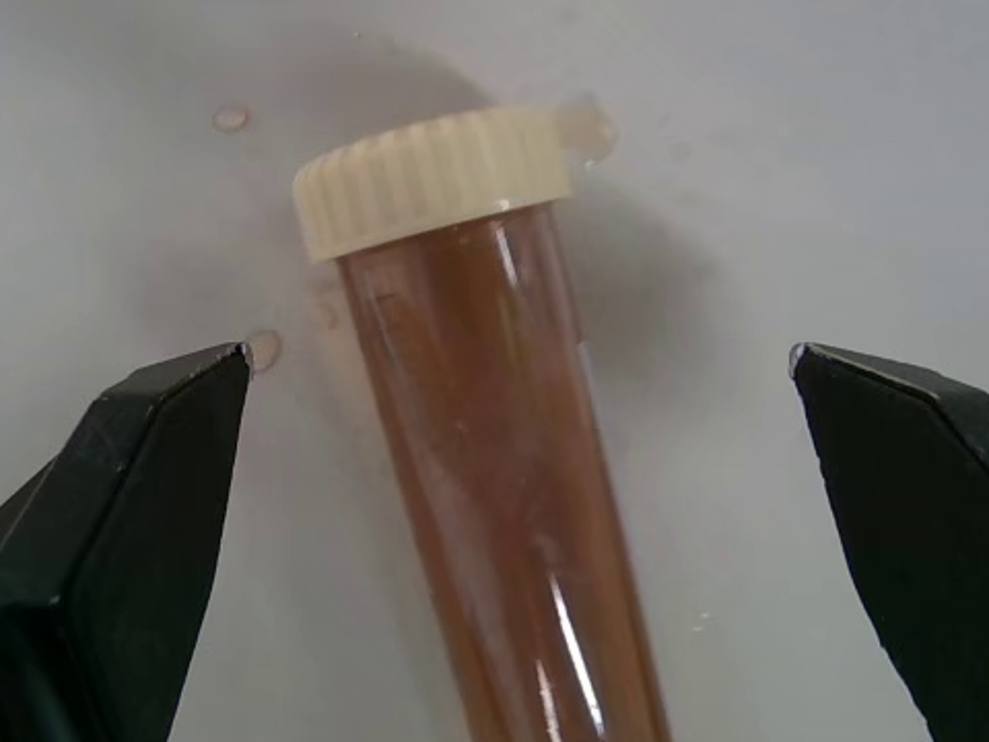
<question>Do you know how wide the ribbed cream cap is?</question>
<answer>0.013 metres</answer>
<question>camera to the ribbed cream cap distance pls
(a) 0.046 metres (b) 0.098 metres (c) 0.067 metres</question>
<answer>(b) 0.098 metres</answer>
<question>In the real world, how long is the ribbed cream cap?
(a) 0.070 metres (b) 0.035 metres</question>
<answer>(b) 0.035 metres</answer>
